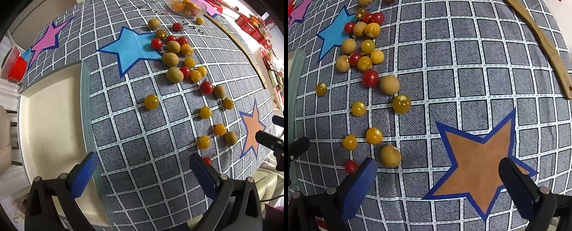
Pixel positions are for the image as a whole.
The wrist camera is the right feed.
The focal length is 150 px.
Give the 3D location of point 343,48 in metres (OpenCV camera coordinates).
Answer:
(-0.187, -0.143, 0.252)

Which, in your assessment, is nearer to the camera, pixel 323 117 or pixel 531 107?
pixel 531 107

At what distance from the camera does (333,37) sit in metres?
0.274

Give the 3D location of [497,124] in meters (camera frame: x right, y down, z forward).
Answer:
(0.118, 0.016, 0.239)

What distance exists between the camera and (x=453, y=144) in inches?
9.58

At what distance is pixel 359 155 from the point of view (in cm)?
25.5

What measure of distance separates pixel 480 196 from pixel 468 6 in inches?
15.56

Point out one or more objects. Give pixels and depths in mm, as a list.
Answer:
- checked cloth [464,55]: 248 mm

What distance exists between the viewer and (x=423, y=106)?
0.250 metres

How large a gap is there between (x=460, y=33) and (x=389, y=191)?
1.092 feet

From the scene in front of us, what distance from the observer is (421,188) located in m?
0.246

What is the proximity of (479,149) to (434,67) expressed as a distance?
0.165 m

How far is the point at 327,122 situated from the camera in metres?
0.264

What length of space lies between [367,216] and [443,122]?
266 mm

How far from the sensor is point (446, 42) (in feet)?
0.824

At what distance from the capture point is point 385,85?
0.778 ft
